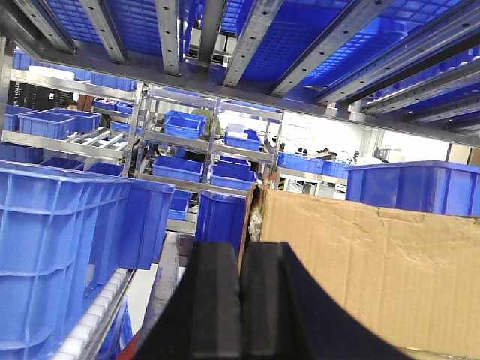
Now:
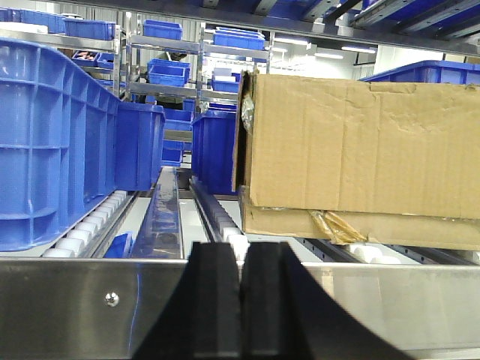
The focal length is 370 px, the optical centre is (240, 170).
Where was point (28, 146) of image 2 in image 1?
[34, 274]
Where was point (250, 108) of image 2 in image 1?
[258, 222]
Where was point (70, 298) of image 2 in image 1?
out of view
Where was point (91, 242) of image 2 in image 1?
[84, 352]
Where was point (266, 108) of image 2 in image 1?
[274, 224]
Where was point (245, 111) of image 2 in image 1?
[253, 225]
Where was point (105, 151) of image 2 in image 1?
[110, 237]
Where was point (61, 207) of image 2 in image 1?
[58, 323]
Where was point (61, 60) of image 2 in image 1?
[79, 184]
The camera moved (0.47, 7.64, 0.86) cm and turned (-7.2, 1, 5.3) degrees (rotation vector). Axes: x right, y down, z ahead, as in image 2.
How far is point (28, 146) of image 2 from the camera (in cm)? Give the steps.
Match in image 1: (34, 274)
Lens distortion: small
Corrected for the turn = (34, 274) rotated by (7.2, -1, -5.3) degrees = (40, 244)
Shift in y = 244 - 146 = 98 px
Pixels from centre = 244 - 170 = 74 px
Depth = (focal length · move down - pixels from centre · move ahead) / shift = (370 · 7.64 - 74 · 0.86) / 98 = (2826.8 - 63.64) / 98 = 2763.16 / 98 = 28.2 cm
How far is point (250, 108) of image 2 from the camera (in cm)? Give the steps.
Match in image 1: (258, 222)
Lens distortion: small
Corrected for the turn = (258, 222) rotated by (7.2, -1, -5.3) degrees = (254, 174)
Shift in y = 174 - 108 = 66 px
Pixels from centre = 174 - 170 = 4 px
Depth = (focal length · move down - pixels from centre · move ahead) / shift = (370 · 7.64 - 4 · 0.86) / 66 = (2826.8 - 3.44) / 66 = 2823.36 / 66 = 42.8 cm
